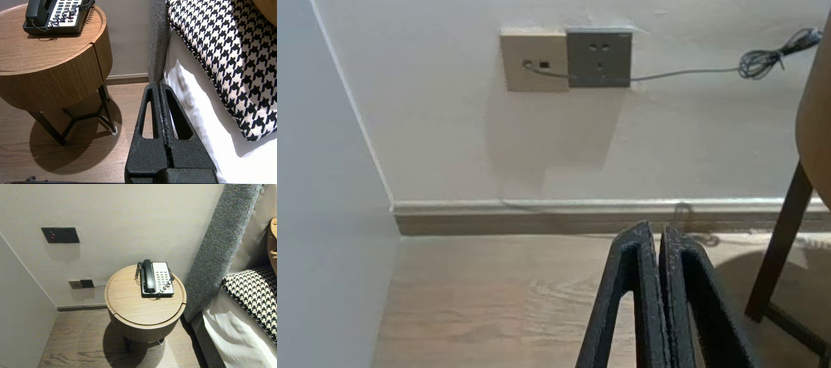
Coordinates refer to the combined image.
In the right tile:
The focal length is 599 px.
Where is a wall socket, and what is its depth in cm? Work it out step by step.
Location: (597, 56)
Opposite edges: (567, 57), (631, 57)
Size in pixels = 631 − 567 = 64 px
Physical size ≈ 8.7 cm
Distance from the camera = focal length × physical size ÷ size in pixels = 599 × 8.7 ÷ 64 = 81.4 cm
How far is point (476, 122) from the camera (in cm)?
90.9
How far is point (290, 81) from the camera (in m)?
0.688
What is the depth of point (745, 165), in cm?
100.2
